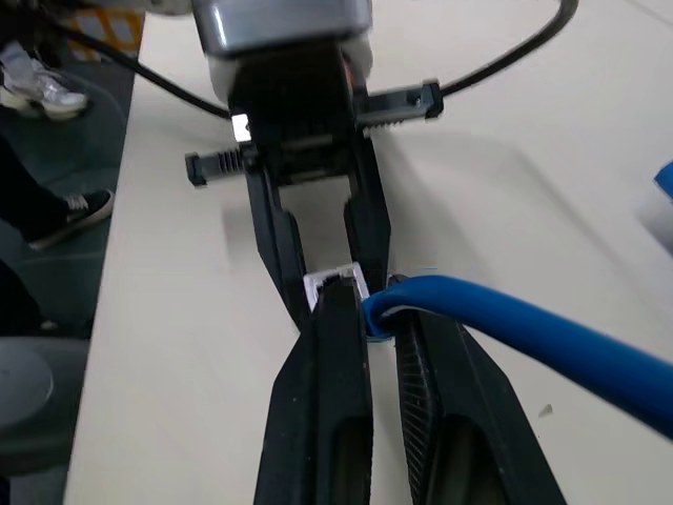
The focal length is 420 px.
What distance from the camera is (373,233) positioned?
144mm

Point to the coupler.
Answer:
(333,280)

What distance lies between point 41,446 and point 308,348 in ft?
0.996

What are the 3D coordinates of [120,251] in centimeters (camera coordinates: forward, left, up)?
(19.1, 9.9, 0.2)

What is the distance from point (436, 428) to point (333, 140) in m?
0.110

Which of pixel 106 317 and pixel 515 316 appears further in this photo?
pixel 106 317

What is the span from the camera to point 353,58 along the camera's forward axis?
0.455 ft

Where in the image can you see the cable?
(525, 336)

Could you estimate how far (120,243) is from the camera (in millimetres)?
194

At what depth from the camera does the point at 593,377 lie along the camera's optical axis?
4.6cm

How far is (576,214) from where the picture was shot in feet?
0.647

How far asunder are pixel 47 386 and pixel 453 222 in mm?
292

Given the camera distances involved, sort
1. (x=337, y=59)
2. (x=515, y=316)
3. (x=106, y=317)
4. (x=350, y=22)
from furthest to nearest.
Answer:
1. (x=106, y=317)
2. (x=337, y=59)
3. (x=350, y=22)
4. (x=515, y=316)

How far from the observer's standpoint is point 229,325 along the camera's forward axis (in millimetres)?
163

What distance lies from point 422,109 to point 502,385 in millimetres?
113

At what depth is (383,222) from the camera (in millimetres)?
147

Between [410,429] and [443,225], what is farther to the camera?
[443,225]

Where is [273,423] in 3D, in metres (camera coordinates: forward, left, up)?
(0.061, 0.009, -0.025)

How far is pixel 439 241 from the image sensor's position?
0.187 meters
